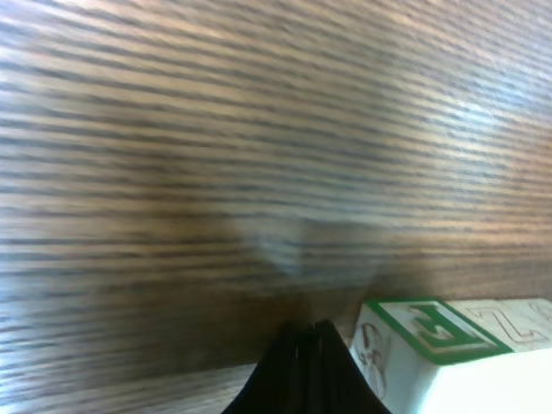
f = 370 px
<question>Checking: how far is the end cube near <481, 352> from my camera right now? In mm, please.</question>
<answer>Around 86 mm.</answer>
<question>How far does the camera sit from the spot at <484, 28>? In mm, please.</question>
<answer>Around 91 mm.</answer>
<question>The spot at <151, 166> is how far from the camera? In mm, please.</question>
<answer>Around 73 mm.</answer>
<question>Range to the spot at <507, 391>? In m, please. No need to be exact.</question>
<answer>Around 0.09 m.</answer>
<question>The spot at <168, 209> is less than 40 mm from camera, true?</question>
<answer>No.</answer>
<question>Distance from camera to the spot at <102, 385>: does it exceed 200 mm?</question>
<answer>No.</answer>
